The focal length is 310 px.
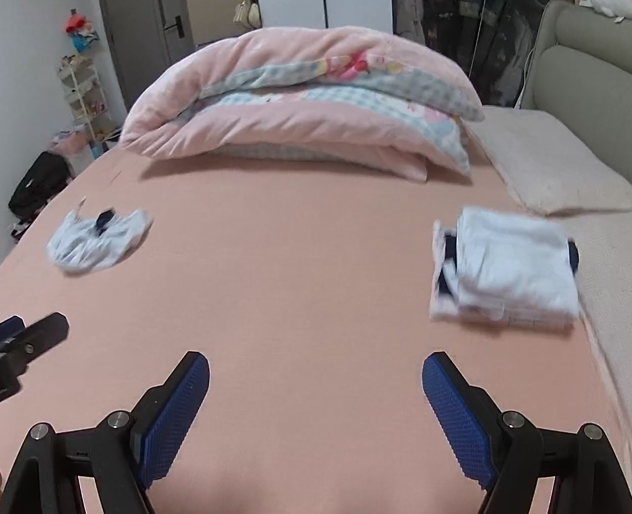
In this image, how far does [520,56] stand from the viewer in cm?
135.8

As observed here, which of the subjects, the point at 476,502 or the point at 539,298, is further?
the point at 539,298

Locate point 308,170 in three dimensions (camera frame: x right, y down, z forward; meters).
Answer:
(-0.018, -0.212, 0.740)

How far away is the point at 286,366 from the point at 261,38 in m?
0.700

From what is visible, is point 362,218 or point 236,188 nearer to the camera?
point 362,218

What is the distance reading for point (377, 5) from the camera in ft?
4.310

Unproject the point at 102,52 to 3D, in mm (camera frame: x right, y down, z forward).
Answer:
(-1804, -1756, 1725)

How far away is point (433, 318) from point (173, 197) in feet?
2.147

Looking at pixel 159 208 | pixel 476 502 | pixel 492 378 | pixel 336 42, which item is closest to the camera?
pixel 476 502

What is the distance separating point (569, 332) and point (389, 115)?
536 mm

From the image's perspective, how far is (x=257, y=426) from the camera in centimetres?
32.7

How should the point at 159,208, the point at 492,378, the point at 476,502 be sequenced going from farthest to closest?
1. the point at 159,208
2. the point at 492,378
3. the point at 476,502

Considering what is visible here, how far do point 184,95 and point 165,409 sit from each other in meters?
0.808

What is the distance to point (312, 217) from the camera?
603mm

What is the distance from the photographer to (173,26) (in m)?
1.761

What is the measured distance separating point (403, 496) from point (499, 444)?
0.932 feet

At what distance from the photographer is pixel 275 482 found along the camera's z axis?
0.901 feet

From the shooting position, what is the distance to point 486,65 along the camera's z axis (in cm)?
147.5

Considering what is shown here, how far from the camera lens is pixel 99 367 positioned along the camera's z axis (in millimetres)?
385

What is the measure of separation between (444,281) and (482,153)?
0.576 m

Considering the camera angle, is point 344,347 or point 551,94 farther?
point 551,94

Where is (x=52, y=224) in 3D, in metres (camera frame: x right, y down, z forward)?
(-0.835, -0.113, 0.714)

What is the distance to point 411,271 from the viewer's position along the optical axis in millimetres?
483
